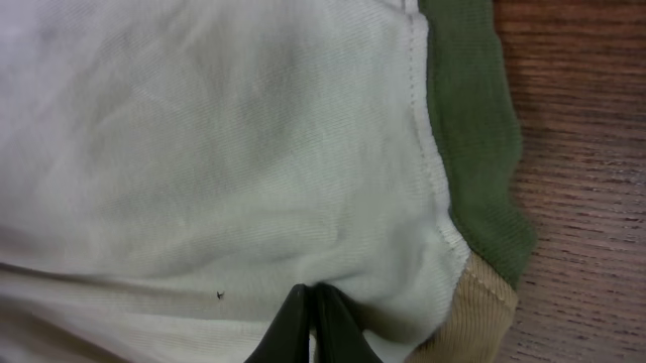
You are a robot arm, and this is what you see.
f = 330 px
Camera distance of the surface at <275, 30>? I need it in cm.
9.4

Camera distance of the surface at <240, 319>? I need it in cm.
10.5

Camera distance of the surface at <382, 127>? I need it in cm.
8.9

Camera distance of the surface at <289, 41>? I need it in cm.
9.3

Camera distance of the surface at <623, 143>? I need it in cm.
7.9

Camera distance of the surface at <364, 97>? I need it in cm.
9.0

